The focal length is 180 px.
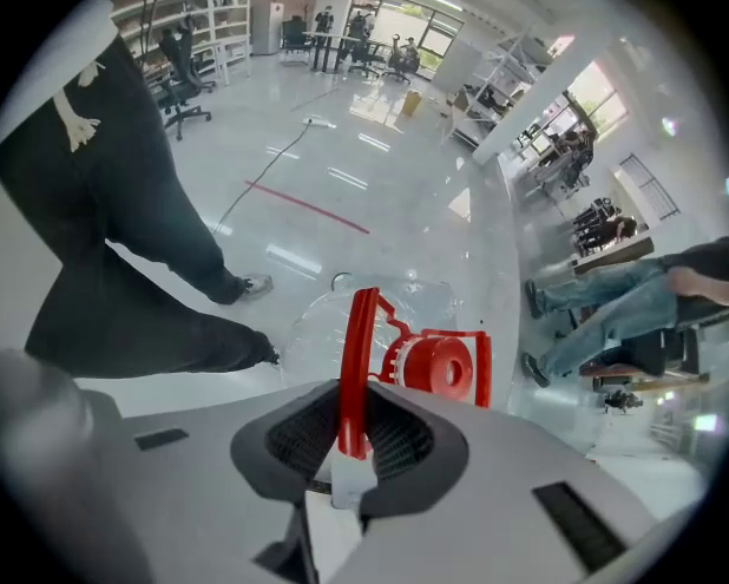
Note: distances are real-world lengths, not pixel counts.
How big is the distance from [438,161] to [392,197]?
3.105ft

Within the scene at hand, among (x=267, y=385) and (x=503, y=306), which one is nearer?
(x=267, y=385)

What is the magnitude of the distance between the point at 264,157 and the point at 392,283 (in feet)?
4.105

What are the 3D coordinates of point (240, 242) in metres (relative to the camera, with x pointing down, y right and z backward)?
(-0.271, -0.673, -0.828)

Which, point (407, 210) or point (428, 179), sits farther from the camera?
point (428, 179)

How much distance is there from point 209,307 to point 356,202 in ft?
3.459

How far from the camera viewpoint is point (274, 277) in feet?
2.767

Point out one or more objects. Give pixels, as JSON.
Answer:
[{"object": "cap", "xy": [442, 365]}]

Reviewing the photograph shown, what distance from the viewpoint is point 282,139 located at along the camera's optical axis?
3.492 feet

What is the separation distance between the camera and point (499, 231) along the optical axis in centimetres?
130.6

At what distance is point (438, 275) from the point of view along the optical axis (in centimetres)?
112.0

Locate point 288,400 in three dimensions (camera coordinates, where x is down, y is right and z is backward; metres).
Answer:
(0.053, -0.037, -0.075)

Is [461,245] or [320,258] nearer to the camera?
[320,258]

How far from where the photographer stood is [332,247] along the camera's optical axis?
0.964 metres

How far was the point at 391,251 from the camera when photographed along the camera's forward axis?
1062 millimetres

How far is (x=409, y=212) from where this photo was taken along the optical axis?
3.912 feet

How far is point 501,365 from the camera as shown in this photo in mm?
884

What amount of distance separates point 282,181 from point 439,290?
1158mm
